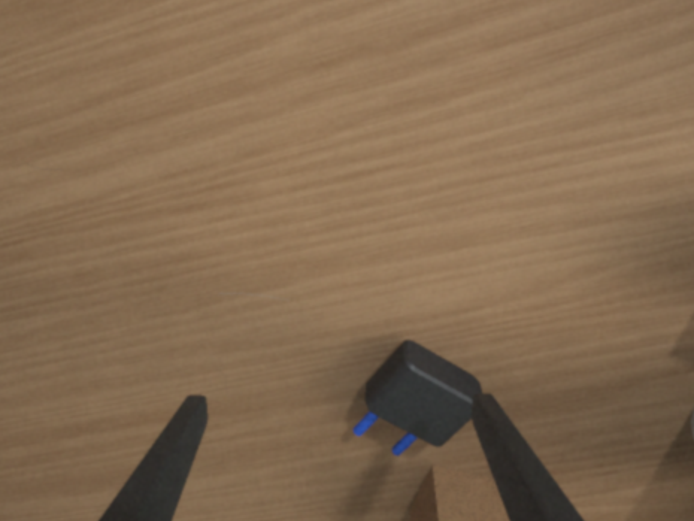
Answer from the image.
<question>How much distance separates the camera from the surface at [485, 208] (inches)?</question>
<answer>7.2 inches</answer>
<question>What is the Euclidean distance between the surface at [403, 227] and the surface at [635, 475] (inches)?</question>
<answer>6.2 inches</answer>
<question>What's the depth of the charger at [420, 396] in this frame (inches)?</question>
<answer>7.9 inches</answer>
<question>Report the depth value at the box at [460, 514]. Use inches.</question>
<answer>8.8 inches</answer>
<question>How far is it from the surface at [652, 170] over to the charger at [420, 396] (inches)?</question>
<answer>4.2 inches</answer>
<question>does the camera sit more than 10 inches from the surface at [308, 348]
(Y/N)</question>
<answer>N</answer>
